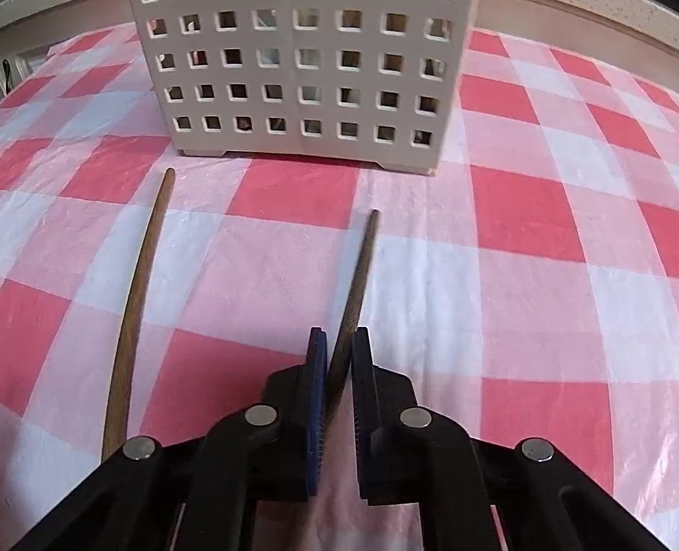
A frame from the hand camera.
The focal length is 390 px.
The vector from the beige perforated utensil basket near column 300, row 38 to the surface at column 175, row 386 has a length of 14 cm.
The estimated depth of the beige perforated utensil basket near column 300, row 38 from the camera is 13 cm.
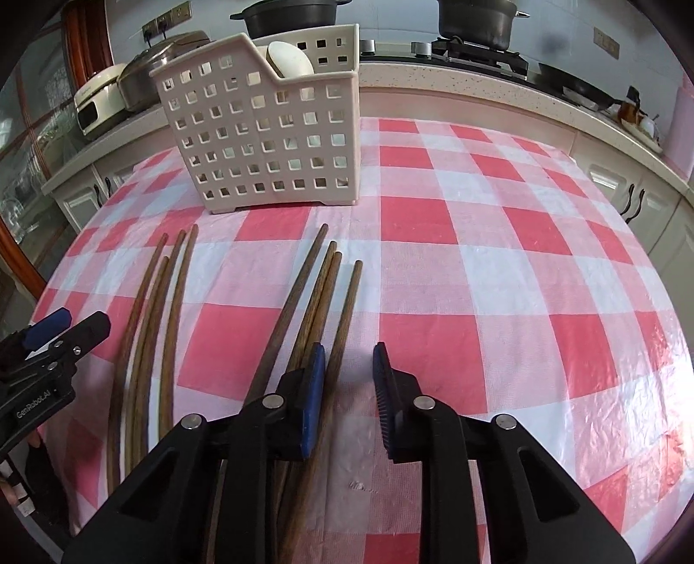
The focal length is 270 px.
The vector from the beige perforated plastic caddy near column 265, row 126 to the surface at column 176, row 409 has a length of 19 cm.
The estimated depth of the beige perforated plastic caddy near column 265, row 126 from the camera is 16 cm.
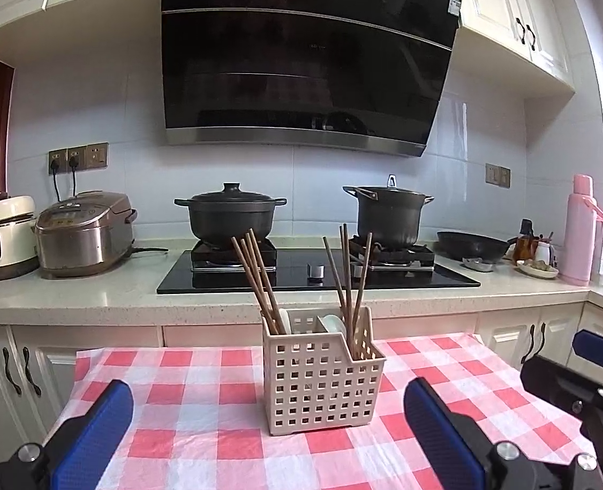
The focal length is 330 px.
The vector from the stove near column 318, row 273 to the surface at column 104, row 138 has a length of 91 cm.
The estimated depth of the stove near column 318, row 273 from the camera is 73 cm.
